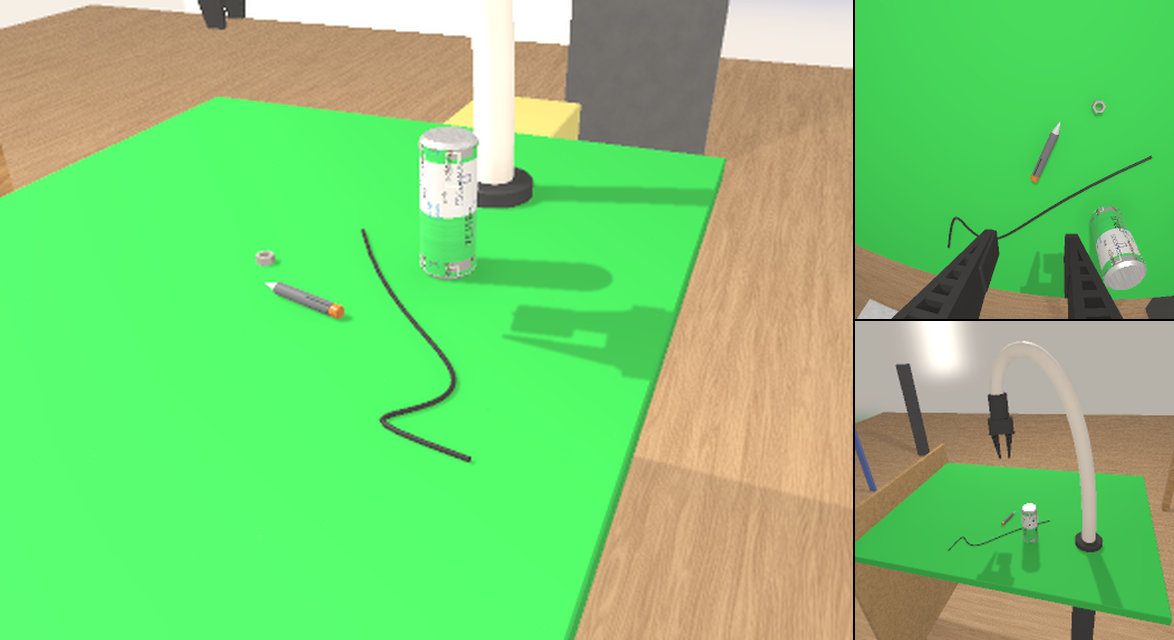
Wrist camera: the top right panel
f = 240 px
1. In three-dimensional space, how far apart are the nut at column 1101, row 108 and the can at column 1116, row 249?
7.2 inches.
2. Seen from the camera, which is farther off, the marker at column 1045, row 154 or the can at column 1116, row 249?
The marker.
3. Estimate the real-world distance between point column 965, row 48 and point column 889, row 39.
5.3 inches.
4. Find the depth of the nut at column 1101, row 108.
11.9 inches.
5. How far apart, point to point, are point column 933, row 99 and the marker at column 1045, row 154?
7.1 inches.
